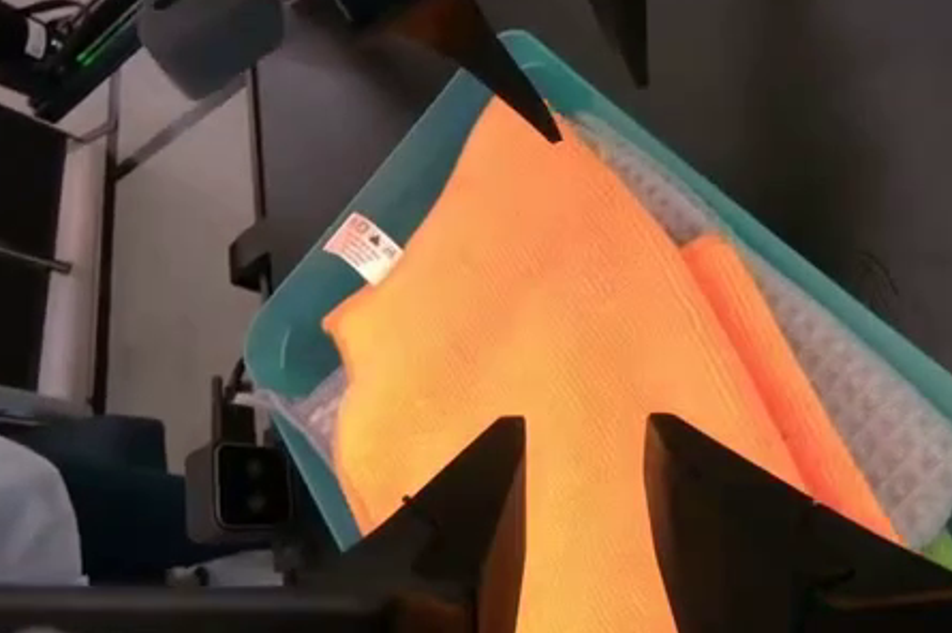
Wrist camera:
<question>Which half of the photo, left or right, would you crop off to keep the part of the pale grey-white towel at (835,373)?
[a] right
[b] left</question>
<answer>[b] left</answer>
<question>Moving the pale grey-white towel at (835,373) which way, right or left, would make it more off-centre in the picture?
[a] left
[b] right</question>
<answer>[b] right</answer>
